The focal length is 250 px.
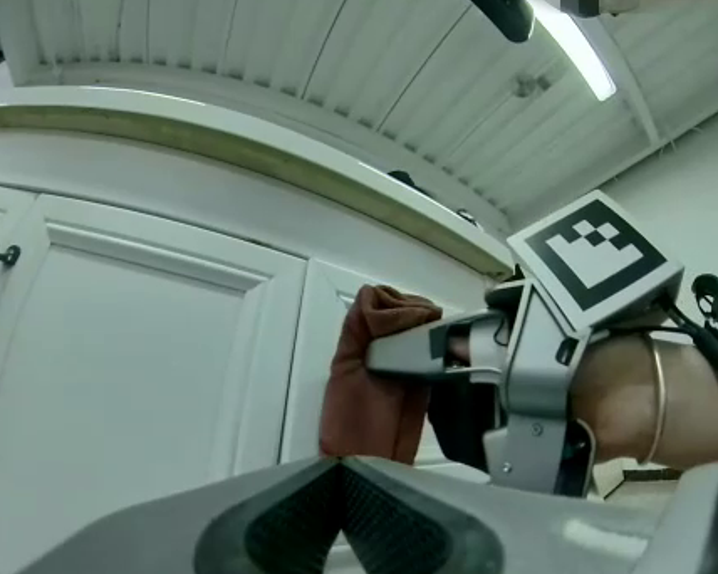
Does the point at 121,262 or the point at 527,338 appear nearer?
the point at 527,338

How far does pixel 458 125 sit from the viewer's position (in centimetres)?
206.9

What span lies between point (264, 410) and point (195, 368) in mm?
64

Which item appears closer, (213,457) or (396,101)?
(213,457)

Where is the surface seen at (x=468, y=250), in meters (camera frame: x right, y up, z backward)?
(0.168, 0.058, -0.381)

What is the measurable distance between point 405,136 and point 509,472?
2660mm

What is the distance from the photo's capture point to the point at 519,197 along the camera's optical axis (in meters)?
2.632

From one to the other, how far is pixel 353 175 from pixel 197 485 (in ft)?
1.115

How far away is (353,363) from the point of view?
177 mm

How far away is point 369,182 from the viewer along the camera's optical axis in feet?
0.992

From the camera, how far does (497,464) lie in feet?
0.329

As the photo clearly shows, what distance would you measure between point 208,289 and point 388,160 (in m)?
2.400

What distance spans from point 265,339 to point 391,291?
111mm

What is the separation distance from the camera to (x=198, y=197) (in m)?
0.223

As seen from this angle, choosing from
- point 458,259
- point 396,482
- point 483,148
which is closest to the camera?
point 396,482

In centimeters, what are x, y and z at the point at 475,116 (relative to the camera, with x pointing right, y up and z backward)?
(101.4, 149.2, -196.5)

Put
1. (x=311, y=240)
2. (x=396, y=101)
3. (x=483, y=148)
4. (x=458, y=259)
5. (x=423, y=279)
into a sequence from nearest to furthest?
(x=311, y=240), (x=423, y=279), (x=458, y=259), (x=396, y=101), (x=483, y=148)

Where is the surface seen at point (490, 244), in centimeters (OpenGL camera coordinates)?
(21.5, 7.4, -39.9)

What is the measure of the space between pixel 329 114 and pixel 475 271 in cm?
232.3

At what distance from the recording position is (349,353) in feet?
0.586

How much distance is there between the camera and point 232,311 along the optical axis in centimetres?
19.9

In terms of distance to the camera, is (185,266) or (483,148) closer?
(185,266)

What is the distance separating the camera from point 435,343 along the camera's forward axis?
145 millimetres
